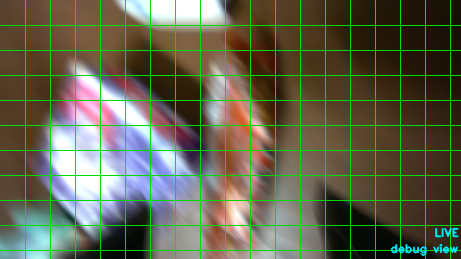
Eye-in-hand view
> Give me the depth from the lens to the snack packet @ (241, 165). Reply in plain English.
Around 16.4 cm.
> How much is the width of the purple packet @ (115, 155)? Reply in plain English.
roughly 13.3 cm
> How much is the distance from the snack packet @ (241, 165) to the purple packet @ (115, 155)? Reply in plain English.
It comes to 9.3 cm.
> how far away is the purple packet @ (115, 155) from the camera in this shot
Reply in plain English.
17.1 cm from the camera.
